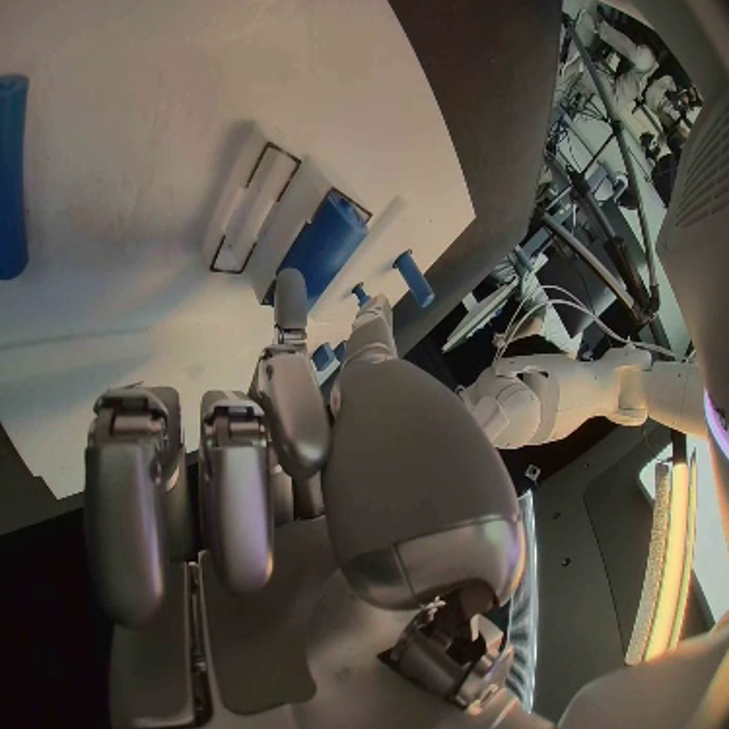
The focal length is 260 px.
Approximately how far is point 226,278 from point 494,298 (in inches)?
69.34

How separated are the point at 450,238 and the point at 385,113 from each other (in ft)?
0.656

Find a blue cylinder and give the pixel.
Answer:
(2,172)

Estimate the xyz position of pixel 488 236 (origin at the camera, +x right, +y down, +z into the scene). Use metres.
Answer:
(0.212, -0.169, 0.394)

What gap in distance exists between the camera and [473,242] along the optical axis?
0.367m

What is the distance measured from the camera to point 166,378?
0.499 ft

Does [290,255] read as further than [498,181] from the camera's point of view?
No

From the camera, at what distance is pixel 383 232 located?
0.619ft

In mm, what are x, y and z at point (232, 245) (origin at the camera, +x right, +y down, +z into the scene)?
(-59, -44, 104)

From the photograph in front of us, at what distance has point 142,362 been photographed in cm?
12.5

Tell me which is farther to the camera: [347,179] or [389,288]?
[389,288]

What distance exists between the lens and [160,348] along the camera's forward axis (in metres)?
0.129

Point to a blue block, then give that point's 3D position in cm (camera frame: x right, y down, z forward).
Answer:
[323,247], at (-1.9, -4.5, 12.0)

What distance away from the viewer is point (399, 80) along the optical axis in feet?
0.325

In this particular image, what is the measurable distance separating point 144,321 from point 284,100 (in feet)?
0.372

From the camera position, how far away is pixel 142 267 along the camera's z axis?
0.086 metres

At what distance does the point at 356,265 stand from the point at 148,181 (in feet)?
0.499

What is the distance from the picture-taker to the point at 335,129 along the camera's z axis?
10.2 centimetres
